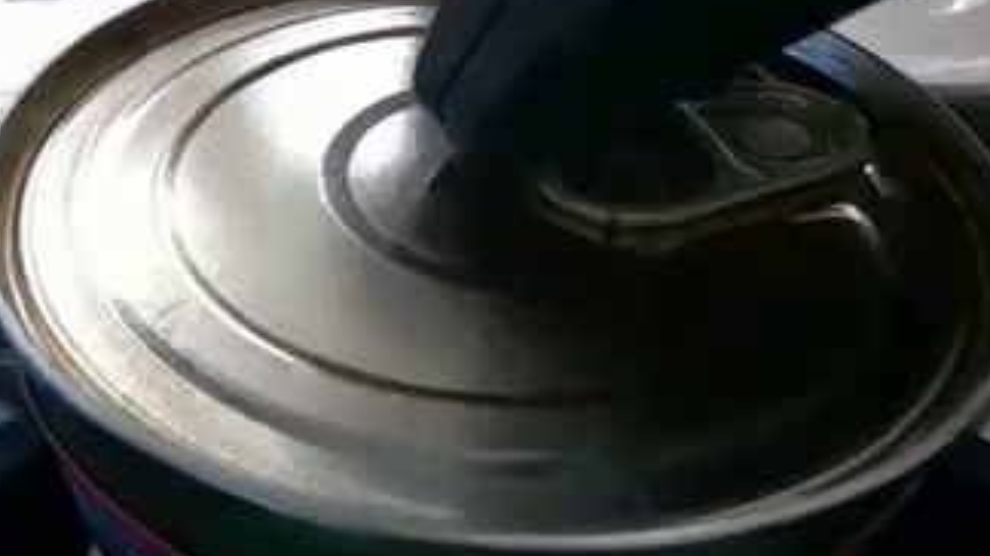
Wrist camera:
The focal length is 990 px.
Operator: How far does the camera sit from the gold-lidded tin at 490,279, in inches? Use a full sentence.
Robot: In camera coordinates, the gold-lidded tin at 490,279 has a depth of 3.3 inches.
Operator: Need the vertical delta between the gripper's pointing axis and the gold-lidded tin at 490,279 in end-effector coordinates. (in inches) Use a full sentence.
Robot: For the arm to point straight at the gold-lidded tin at 490,279, its up/down shift in the gripper's own frame is 1.0 inches up.
